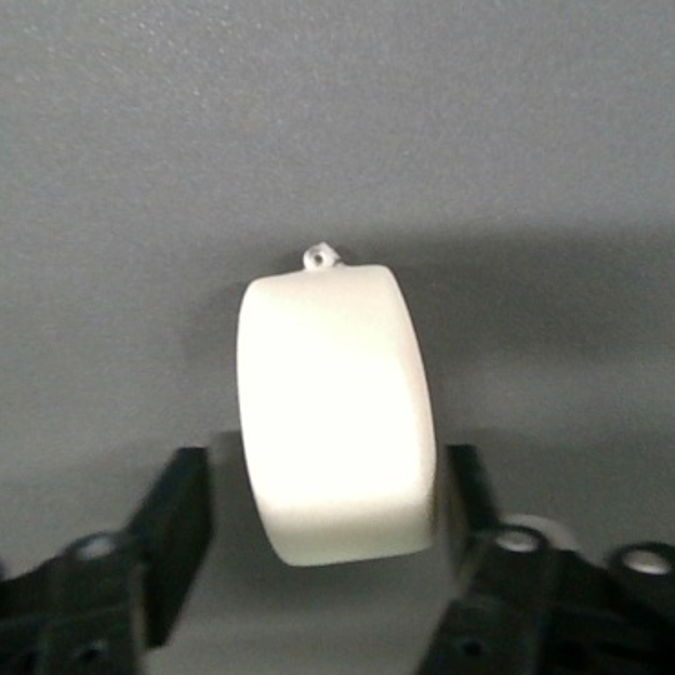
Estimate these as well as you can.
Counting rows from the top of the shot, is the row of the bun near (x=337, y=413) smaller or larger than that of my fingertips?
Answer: smaller
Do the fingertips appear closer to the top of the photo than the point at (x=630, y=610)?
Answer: yes
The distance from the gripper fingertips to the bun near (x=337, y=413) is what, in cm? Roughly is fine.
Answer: 5 centimeters
